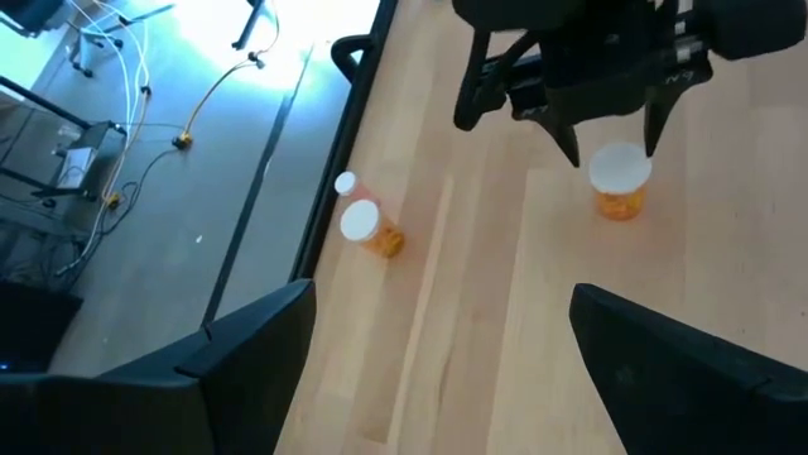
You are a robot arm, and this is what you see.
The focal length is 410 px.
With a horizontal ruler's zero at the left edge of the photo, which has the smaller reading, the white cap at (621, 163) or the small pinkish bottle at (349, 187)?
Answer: the small pinkish bottle
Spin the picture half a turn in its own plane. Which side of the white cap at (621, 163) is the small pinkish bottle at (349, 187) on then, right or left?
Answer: right
